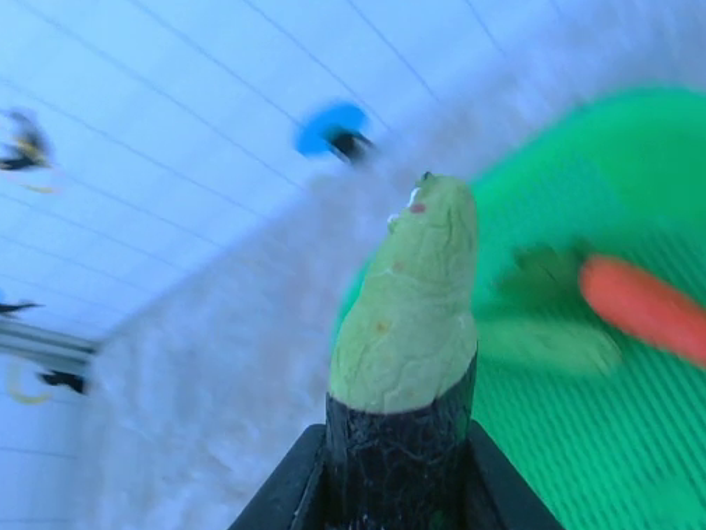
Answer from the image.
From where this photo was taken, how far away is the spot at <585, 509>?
Approx. 31.7 cm.

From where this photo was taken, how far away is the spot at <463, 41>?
Approx. 50.9 cm.

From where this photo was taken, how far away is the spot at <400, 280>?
Approx. 8.1 cm.

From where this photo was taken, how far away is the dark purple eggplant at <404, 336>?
Approx. 7.5 cm.

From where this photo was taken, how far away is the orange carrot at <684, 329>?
Approx. 29.0 cm.

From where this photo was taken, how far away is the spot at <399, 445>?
Approx. 7.2 cm.

